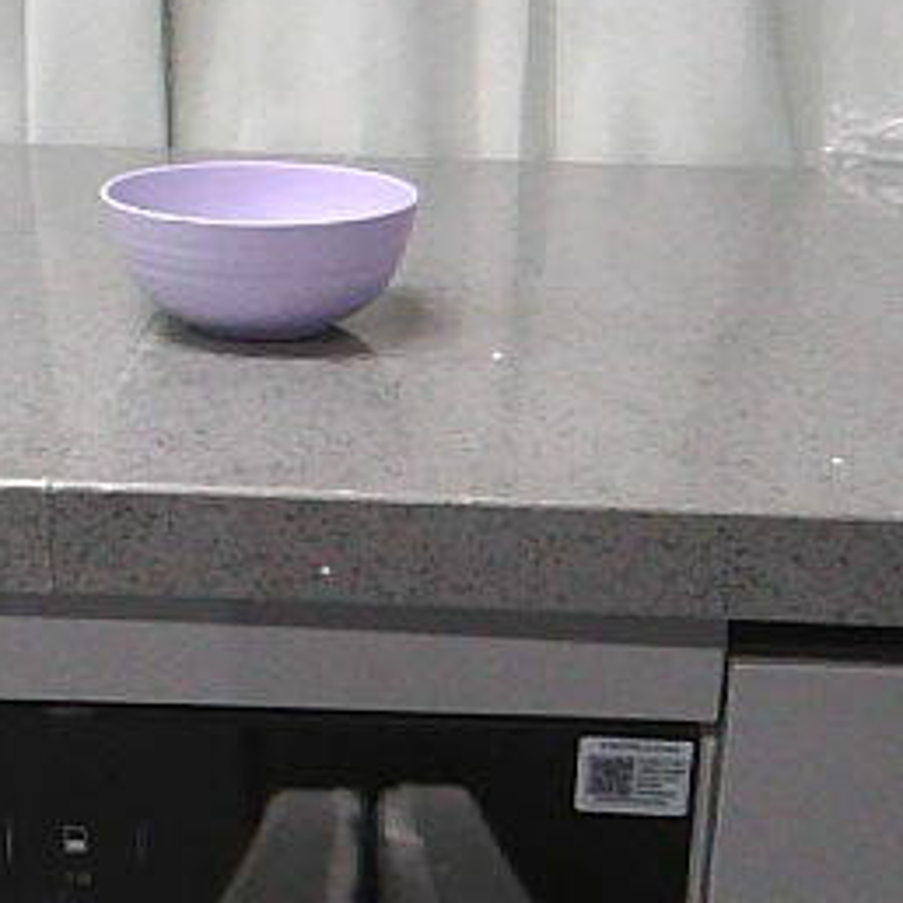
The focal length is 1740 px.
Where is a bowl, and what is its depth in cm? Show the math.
Location: (257, 250)
Opposite edges: (124, 250), (404, 250)
Size in the image = 404 - 124 = 280 px
Physical size ~ 11.2 cm
Distance = focal length * physical size / size in the image = 1740 * 11.2 / 280 = 69.6 cm
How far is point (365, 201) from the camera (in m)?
0.767
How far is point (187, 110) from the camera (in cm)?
116.4
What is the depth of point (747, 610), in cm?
56.5
